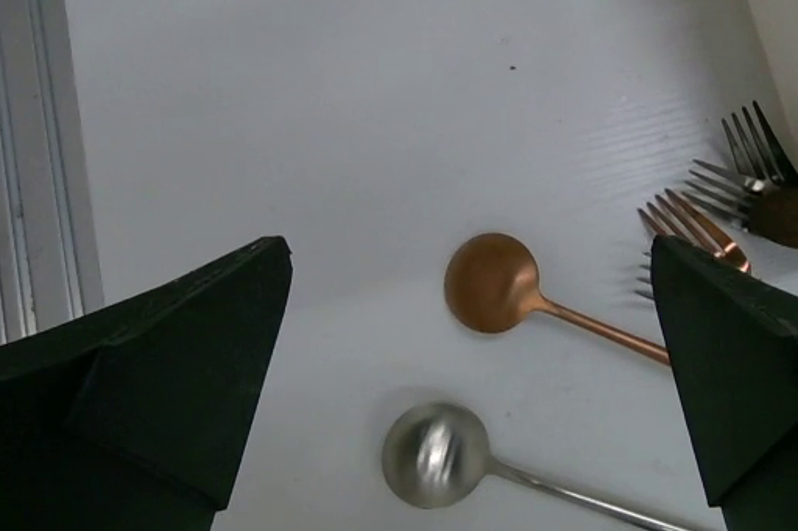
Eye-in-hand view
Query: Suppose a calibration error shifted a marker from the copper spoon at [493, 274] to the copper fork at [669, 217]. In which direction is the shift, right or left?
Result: right
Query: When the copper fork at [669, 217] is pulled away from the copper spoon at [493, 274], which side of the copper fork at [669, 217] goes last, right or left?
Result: left
